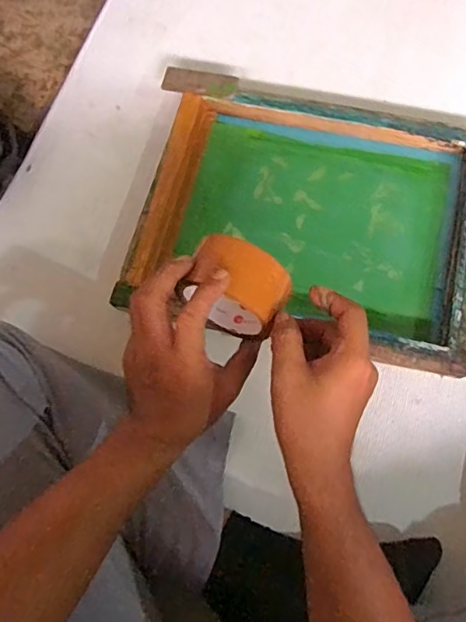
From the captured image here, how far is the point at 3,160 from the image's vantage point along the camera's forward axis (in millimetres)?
748

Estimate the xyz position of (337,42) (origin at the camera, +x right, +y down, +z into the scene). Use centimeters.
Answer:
(17.7, -45.6, 80.4)

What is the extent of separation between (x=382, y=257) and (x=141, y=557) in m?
0.448

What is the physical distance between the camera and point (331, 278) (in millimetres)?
691

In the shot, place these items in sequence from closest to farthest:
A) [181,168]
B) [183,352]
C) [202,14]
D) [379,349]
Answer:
[183,352]
[379,349]
[181,168]
[202,14]

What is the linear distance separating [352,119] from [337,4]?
0.843 ft

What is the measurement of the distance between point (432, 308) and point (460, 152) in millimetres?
230

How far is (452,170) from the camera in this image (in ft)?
2.234

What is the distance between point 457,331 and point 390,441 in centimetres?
16.2

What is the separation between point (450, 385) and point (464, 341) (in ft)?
0.210

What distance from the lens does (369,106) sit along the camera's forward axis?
716 mm

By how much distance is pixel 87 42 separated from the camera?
2.646 feet

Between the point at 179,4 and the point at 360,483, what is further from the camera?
the point at 179,4

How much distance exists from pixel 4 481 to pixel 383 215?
54.1 centimetres

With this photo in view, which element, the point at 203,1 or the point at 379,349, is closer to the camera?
the point at 379,349

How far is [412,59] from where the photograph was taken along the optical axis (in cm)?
78.3

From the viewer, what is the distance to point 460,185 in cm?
67.3

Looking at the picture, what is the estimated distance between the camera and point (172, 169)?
698mm

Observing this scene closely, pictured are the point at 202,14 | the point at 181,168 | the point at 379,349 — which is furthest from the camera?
the point at 202,14

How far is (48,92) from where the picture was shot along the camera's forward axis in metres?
0.824

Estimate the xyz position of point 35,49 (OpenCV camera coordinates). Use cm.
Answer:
(-32.2, -43.6, 84.0)

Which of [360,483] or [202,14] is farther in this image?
[202,14]

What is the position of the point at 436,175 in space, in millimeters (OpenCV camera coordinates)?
(292, -195, 688)
